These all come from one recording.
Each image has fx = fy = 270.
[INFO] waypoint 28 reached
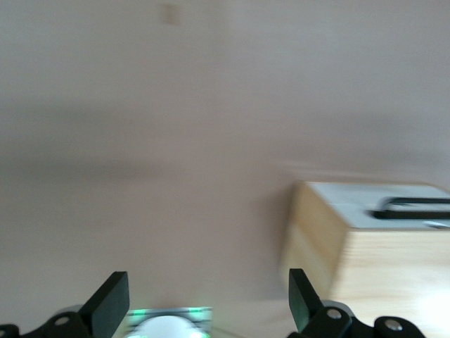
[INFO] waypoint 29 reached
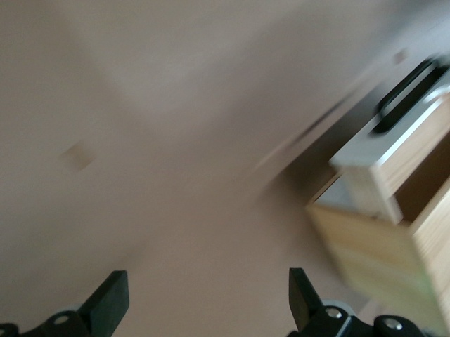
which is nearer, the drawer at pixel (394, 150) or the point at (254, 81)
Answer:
the drawer at pixel (394, 150)
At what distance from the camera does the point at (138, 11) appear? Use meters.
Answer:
0.363 metres
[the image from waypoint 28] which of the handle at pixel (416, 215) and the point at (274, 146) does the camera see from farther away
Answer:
the point at (274, 146)
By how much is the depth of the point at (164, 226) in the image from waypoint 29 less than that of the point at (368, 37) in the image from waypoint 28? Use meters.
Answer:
0.093 metres
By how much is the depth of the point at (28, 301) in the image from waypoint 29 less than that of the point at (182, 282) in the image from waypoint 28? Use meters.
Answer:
0.297 metres
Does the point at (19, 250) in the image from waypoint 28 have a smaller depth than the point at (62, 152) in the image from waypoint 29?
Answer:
no
